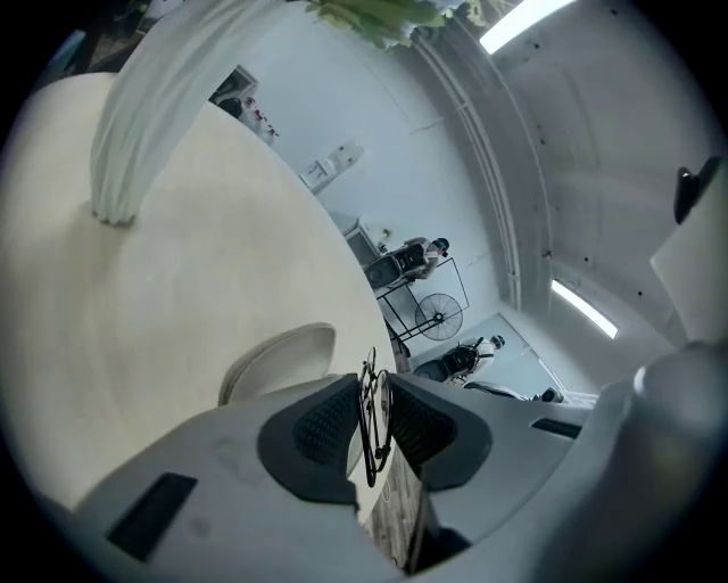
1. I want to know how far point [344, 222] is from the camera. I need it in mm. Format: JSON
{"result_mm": 2552}
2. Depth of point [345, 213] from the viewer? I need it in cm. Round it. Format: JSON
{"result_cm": 248}
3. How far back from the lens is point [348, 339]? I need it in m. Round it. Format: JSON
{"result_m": 0.35}
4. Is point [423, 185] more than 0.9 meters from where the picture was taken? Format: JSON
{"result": true}
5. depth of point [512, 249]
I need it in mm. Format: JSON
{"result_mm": 2405}
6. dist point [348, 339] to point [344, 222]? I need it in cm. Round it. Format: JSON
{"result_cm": 251}
